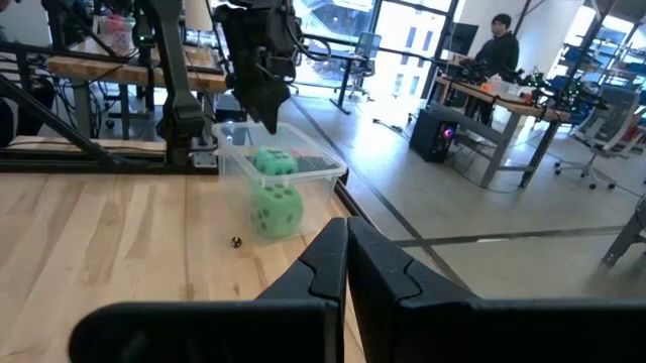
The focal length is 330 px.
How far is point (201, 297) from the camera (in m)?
0.467
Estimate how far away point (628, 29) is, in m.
3.839
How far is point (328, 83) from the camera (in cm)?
464.1
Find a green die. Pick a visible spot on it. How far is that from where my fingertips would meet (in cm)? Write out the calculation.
Where the fingertips would meet: at (353, 234), depth ~ 10.9 cm
Green die: at (277, 201), depth ~ 56.0 cm
Ahead = object depth - fingertip depth = 56.0 - 10.9 = 45.1 cm
Right of the fingertips ~ -8.6 cm
Down from the fingertips ~ 2.0 cm
Distance = sqrt(ahead**2 + right**2 + down**2) = sqrt(45.1**2 + (-8.6)**2 + 2.0**2) = 46.0 cm
